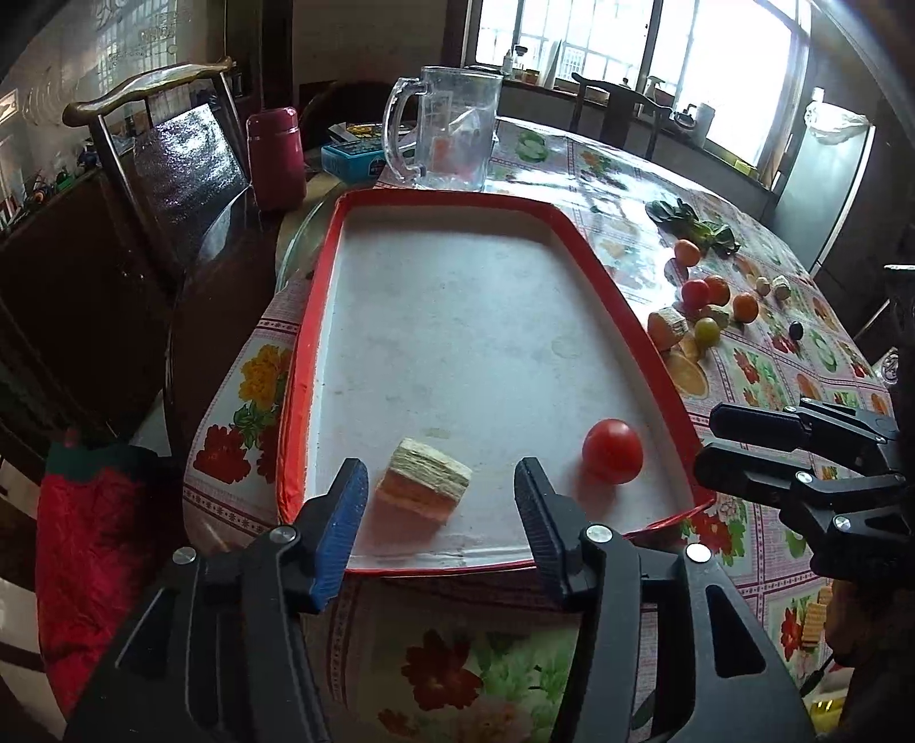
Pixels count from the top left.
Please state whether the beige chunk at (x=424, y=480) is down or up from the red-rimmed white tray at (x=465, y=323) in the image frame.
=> down
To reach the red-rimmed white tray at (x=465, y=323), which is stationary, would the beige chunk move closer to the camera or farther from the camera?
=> farther
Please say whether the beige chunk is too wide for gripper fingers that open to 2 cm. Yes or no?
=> yes
